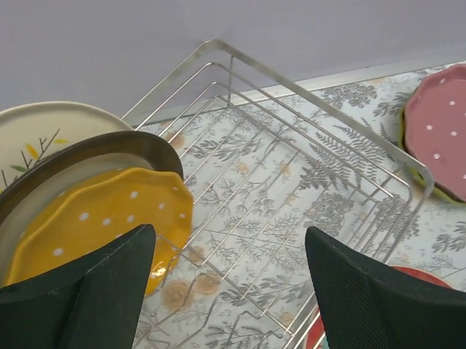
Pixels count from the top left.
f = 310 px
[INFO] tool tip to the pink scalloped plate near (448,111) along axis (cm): 27.5
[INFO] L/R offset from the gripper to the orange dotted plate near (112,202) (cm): left 10.3
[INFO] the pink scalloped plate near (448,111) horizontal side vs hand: right
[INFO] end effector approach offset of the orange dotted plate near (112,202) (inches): 3.4
